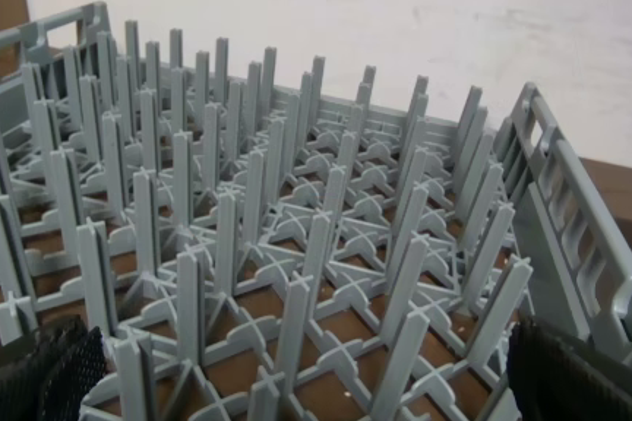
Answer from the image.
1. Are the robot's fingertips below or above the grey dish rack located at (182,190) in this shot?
below
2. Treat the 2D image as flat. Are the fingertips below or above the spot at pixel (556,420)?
above
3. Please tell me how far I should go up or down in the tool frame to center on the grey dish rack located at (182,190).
94 mm down
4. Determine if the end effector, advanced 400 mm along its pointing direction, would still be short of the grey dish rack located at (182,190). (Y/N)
N
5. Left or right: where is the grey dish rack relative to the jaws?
left
